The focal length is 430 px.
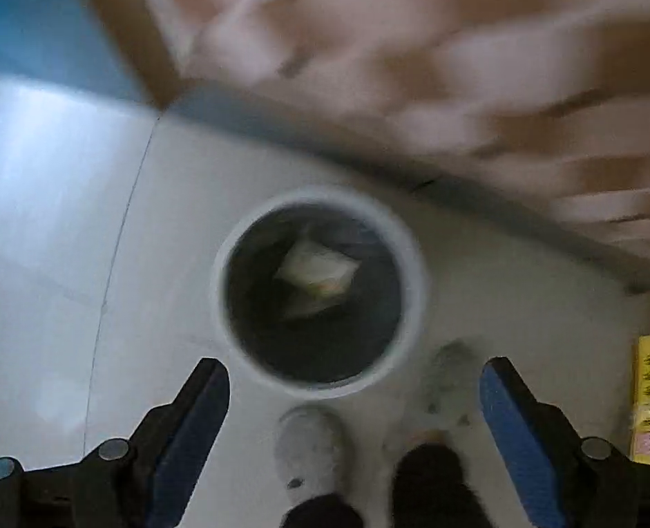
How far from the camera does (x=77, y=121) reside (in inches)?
28.66

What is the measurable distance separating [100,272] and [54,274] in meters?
0.12

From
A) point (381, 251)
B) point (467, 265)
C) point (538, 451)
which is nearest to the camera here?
point (538, 451)

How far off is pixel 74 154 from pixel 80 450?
0.64 metres

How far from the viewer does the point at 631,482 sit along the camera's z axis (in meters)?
0.06

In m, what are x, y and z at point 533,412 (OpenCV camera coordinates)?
(0.045, 0.033, 0.081)

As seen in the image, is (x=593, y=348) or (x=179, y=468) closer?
(x=179, y=468)

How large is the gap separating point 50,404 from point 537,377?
1.12 meters

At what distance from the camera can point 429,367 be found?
0.85 m

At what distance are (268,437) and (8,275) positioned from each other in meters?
0.66

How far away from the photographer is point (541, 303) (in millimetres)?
862

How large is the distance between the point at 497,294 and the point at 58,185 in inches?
37.45

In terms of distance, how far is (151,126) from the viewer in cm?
74.7

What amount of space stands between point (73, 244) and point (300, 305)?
1.603 ft

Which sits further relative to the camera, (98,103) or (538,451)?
(98,103)

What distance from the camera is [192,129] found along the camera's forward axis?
0.76 metres

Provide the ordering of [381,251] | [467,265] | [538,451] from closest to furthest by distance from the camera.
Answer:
[538,451]
[381,251]
[467,265]

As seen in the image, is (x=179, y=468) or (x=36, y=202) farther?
(x=36, y=202)

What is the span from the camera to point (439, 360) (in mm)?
845

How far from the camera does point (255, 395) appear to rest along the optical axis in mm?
814

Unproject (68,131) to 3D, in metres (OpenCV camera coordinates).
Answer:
(-0.536, -0.262, 0.728)

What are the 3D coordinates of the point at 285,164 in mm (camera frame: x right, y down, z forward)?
(-75, -185, 778)

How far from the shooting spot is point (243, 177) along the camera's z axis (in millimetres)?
772
